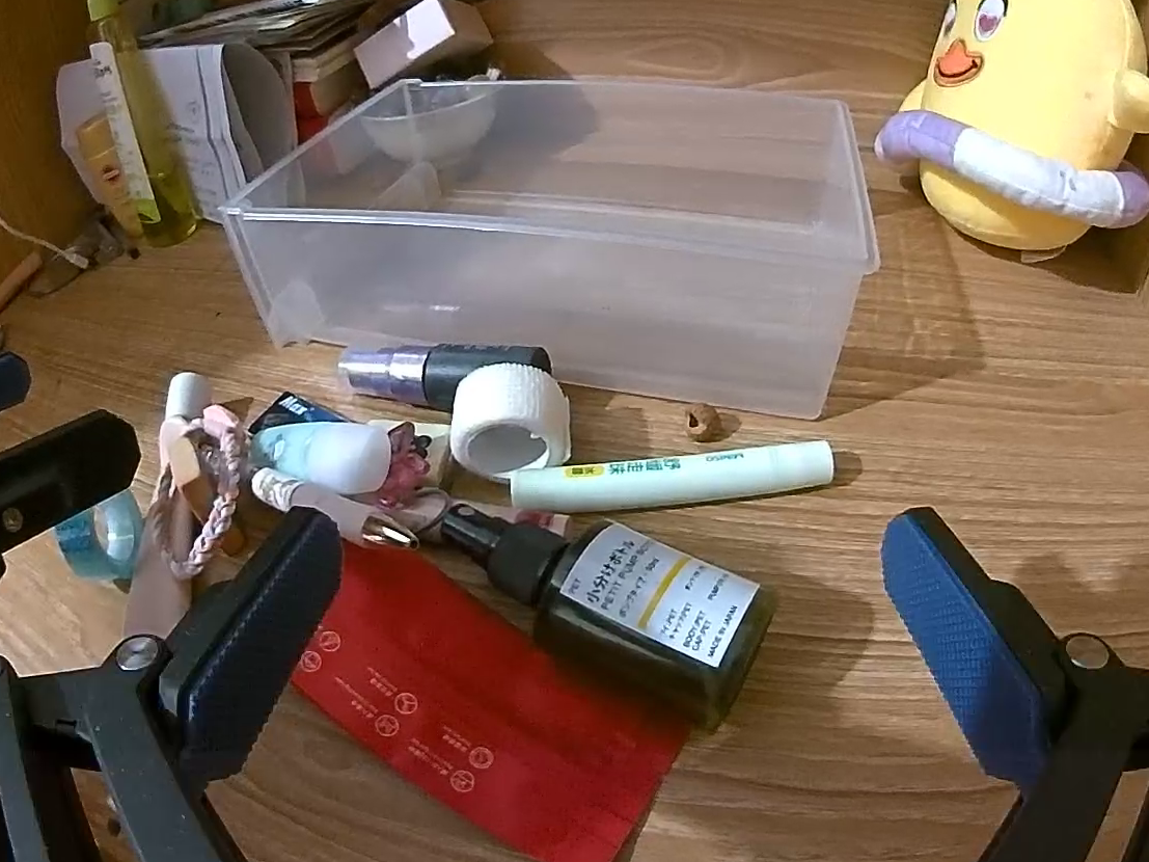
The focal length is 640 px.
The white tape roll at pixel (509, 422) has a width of 4 centimeters.
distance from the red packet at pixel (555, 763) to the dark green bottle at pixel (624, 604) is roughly 5 centimeters
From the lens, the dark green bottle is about 14 centimeters away.
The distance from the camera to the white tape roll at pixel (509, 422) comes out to 20 centimeters.
